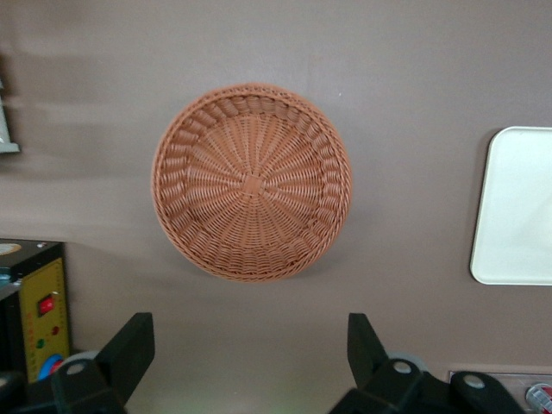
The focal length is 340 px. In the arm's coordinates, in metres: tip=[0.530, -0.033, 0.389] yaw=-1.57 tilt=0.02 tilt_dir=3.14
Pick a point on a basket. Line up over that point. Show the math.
Basket: at (252, 181)
Spot straight below the gripper: (269, 201)
Offset right in the image ≈ -0.027 m
Offset up in the image ≈ 0.032 m
Image right, in the arm's axes = (cos(yaw), sin(yaw)) = (cos(-1.57), sin(-1.57)) = (0.001, -1.000)
Image up, in the arm's axes = (-sin(yaw), cos(yaw)) = (1.000, 0.001)
Move = offset right × image right + offset up × image up = -0.027 × (0.001, -1.000) + 0.032 × (1.000, 0.001) = (0.032, 0.027) m
Goal = tip + move = (0.530, -0.033) + (0.032, 0.027) = (0.562, -0.006) m
Distance to move = √(0.032² + 0.027²) = 0.042 m
Lined up to begin with (within 0.02 m)? 0.042 ≥ 0.02, so no
